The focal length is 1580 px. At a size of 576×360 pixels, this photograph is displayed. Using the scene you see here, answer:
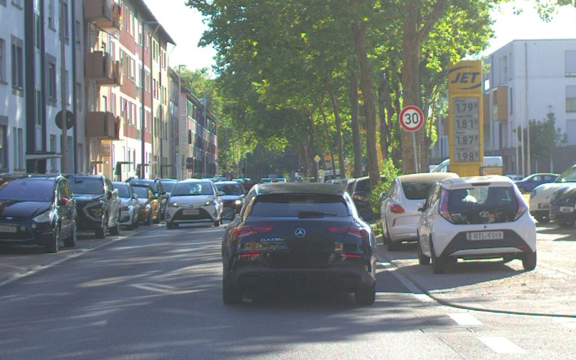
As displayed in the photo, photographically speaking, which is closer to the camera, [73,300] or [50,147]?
[73,300]

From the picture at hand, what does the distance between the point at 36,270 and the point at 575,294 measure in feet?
35.9

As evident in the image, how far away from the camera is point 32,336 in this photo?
49.7 ft

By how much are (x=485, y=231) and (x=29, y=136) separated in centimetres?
3269

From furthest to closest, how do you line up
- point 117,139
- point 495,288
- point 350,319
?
point 117,139 → point 495,288 → point 350,319

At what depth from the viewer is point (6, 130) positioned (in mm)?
50023

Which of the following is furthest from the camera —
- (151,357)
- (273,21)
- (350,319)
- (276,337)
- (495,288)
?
(273,21)

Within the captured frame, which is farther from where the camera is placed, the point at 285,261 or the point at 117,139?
the point at 117,139

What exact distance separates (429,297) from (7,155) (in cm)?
3157

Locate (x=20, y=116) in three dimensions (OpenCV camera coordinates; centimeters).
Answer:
(-882, -210, 5237)

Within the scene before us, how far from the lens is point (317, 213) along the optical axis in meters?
17.5

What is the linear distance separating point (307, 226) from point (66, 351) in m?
4.48

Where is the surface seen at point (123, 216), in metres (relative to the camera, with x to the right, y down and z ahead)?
(-4.35, 0.96, 42.02)

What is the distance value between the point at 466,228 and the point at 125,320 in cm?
882

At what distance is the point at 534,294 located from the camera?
20285mm

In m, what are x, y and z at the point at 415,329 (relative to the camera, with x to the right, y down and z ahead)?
(1.25, 1.46, 15.50)

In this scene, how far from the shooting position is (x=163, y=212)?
176 feet

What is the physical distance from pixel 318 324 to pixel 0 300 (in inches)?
240

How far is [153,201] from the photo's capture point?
53108 mm

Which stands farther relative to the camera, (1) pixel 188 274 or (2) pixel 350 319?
(1) pixel 188 274

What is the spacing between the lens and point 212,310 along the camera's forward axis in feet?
57.5

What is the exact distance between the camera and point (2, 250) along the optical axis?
33116mm

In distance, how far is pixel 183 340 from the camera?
14101 mm
